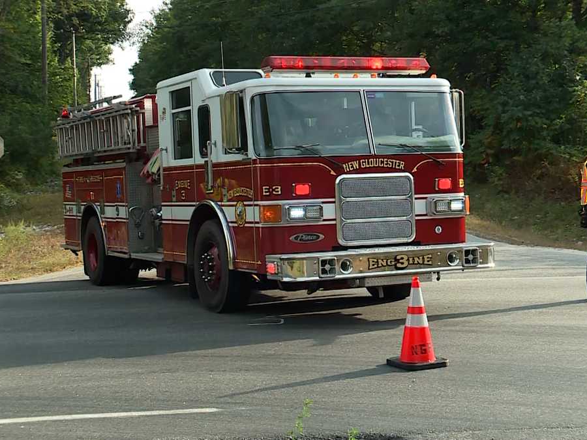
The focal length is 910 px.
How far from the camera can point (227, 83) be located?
34.3 ft

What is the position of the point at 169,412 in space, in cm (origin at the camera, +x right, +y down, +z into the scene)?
(-87, 135, 636)

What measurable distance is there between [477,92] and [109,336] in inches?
1022

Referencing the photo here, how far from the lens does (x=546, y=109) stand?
29.3m

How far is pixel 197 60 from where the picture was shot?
173 feet

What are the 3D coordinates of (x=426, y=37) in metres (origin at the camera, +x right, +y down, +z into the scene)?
(5.08, -6.95, 34.79)

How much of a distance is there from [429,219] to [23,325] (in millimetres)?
4814

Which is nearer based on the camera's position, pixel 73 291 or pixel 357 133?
pixel 357 133

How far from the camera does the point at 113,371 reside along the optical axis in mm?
7809

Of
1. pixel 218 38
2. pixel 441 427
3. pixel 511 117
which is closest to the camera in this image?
pixel 441 427

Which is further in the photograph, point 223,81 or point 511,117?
point 511,117

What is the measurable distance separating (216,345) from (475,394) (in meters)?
3.02

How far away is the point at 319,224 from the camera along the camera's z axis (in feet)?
31.0

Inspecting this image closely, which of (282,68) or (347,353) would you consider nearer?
(347,353)

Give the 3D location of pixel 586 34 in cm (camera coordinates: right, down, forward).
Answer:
(948, -599, 2958)

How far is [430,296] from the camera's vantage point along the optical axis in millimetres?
11802

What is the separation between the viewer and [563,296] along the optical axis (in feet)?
37.5

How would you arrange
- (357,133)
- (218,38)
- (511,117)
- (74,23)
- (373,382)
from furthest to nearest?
1. (74,23)
2. (218,38)
3. (511,117)
4. (357,133)
5. (373,382)

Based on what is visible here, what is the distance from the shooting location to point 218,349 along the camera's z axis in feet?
28.2

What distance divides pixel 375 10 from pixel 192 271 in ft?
101

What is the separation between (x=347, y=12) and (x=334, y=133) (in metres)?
32.3

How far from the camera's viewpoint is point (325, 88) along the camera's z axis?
9753mm

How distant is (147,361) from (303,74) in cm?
380
